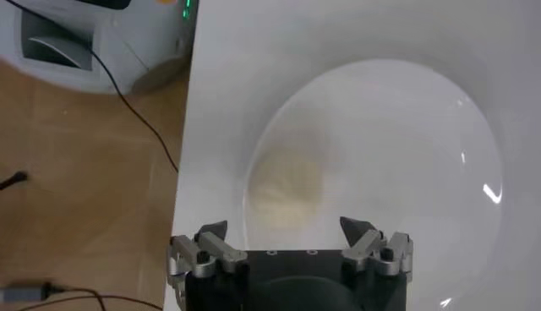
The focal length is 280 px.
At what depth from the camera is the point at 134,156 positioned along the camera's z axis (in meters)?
0.982

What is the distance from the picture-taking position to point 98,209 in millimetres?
983

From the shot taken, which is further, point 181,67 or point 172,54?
point 181,67

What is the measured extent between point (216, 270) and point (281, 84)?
0.215 meters

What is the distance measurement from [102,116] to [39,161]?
0.264 metres

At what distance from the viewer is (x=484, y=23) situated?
33.5cm

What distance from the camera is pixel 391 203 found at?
33.3 cm

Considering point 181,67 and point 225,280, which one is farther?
point 181,67

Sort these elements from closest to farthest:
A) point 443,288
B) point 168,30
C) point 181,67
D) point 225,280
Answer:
1. point 225,280
2. point 443,288
3. point 168,30
4. point 181,67

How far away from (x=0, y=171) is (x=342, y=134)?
117.5 cm

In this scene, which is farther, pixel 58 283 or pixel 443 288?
pixel 58 283

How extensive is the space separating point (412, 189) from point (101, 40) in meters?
0.818

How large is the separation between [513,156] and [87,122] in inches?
44.42

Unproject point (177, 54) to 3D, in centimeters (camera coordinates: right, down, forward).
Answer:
(-27.9, -31.2, 81.5)

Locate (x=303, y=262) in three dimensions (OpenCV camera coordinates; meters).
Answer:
(0.018, 0.057, 0.157)

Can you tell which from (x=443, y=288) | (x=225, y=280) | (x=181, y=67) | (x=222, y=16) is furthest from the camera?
(x=181, y=67)

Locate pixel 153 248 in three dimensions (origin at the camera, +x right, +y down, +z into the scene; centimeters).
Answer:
(-44.0, 32.2, 102.3)

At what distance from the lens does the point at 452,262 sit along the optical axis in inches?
13.73

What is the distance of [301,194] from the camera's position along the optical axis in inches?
12.31

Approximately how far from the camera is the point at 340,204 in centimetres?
32.3

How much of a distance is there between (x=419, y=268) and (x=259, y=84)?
0.974ft

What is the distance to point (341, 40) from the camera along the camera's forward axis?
12.22 inches

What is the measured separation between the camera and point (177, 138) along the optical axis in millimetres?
1000
